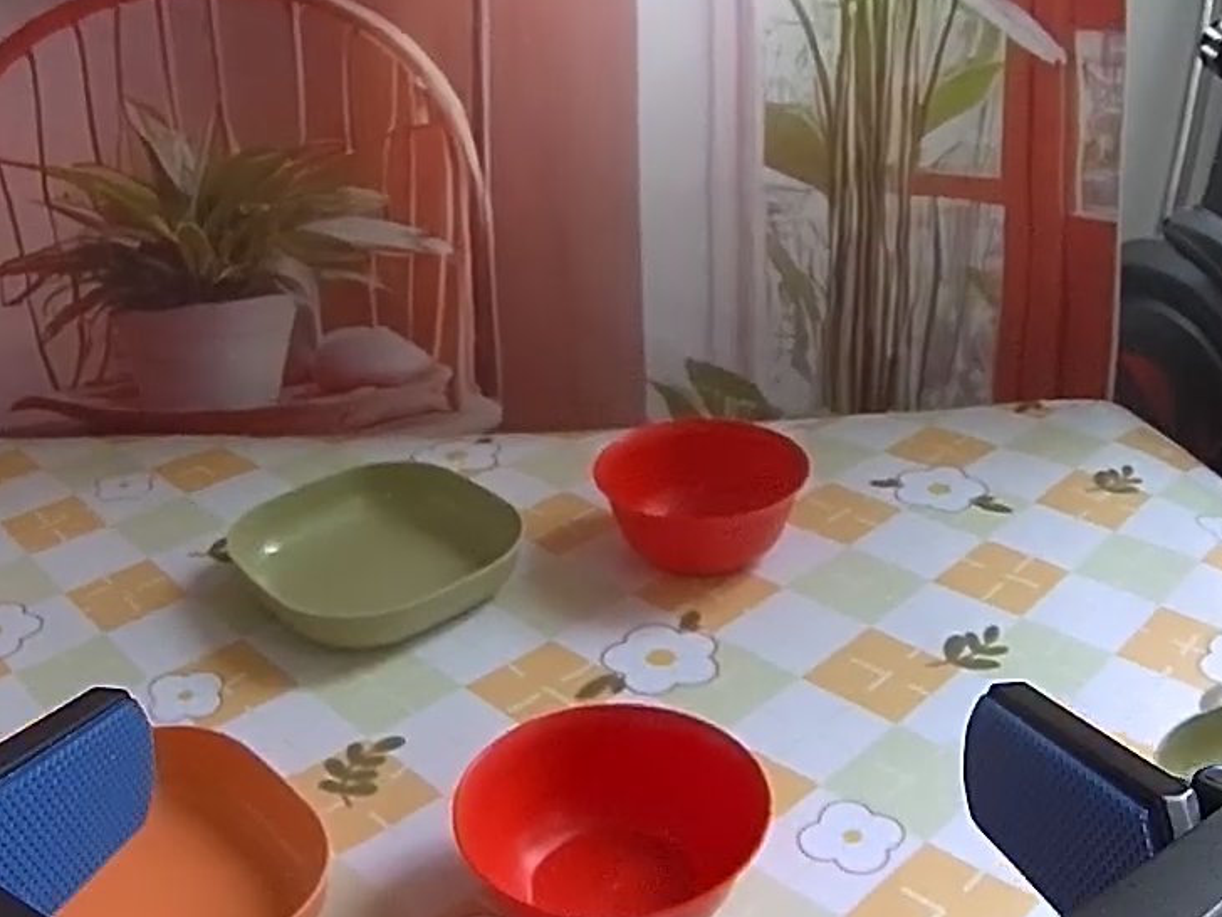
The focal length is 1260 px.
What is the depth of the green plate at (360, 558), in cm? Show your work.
True size ≈ 14.7 cm
Opposite edges: (261, 597), (508, 502)
Size in pixels = √((508 − 261)² + (597 − 502)²) = 265 px
Distance from the camera = focal length × true size ÷ size in pixels = 1260 × 14.7 ÷ 265 = 69.9 cm
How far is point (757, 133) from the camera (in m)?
0.90
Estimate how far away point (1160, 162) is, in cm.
122.1
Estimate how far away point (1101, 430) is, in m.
0.79
